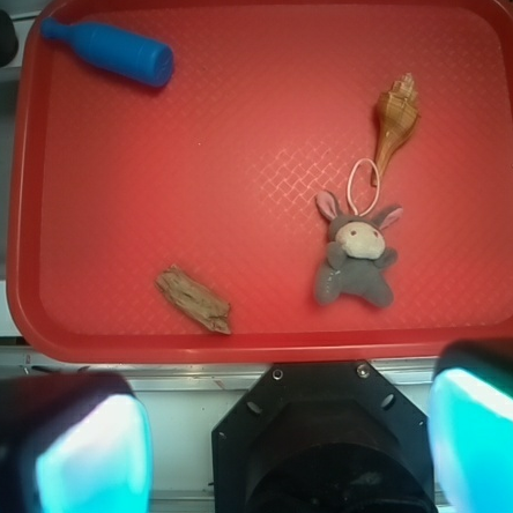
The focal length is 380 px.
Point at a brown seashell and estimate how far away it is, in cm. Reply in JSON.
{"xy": [394, 118], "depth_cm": 27.2}
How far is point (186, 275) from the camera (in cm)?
27.4
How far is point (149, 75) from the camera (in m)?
0.274
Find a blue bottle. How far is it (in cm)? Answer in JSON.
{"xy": [110, 50], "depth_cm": 27.3}
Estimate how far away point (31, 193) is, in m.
0.278
